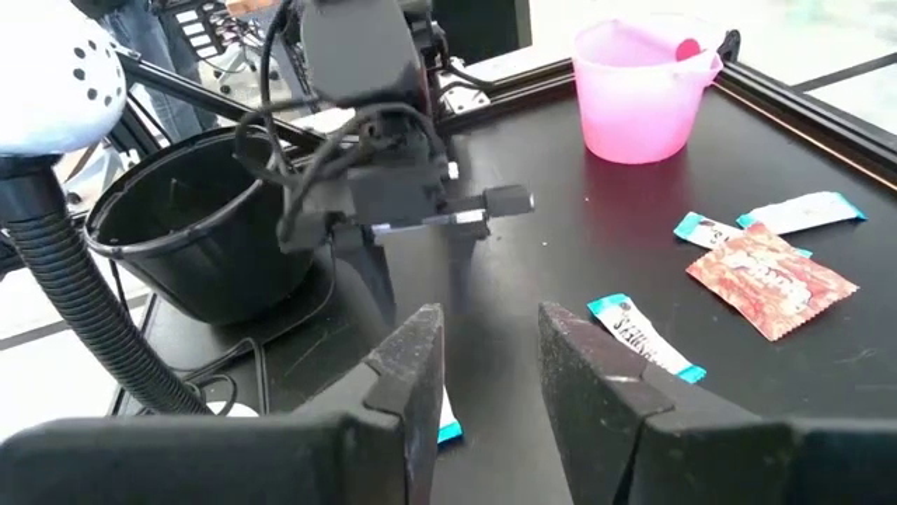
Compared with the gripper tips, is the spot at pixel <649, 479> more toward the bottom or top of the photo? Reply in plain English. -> The spot at pixel <649, 479> is closer to the bottom edge than the gripper tips.
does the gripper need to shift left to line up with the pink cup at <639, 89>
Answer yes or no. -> No.
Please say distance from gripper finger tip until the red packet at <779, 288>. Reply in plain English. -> Close to 335 millimetres.
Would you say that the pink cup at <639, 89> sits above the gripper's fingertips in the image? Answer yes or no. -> Yes.
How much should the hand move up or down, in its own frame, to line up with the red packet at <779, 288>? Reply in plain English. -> It's 92 millimetres down in the gripper's frame.
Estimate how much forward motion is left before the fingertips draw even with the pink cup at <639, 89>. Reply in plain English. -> Around 358 millimetres forward.
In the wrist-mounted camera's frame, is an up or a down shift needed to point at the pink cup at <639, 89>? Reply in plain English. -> Up, as the camera sees it.
